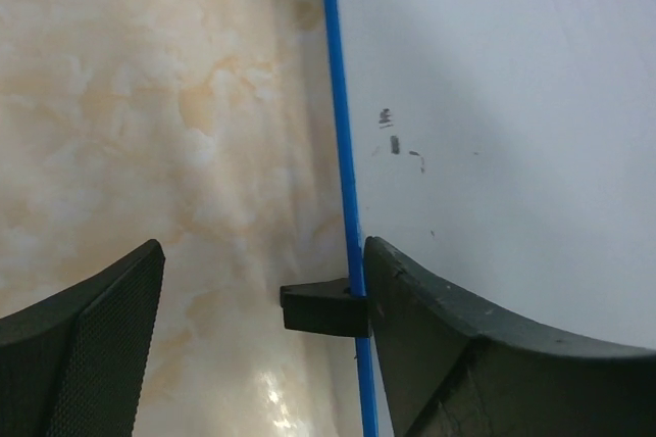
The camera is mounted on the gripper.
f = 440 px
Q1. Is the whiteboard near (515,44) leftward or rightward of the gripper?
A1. I'm going with right.

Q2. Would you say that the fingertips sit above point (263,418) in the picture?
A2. Yes.

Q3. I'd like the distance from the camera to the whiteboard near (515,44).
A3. 7.2 inches, roughly.

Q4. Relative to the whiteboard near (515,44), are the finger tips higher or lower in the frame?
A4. In the frame, the finger tips appear lower than the whiteboard near (515,44).

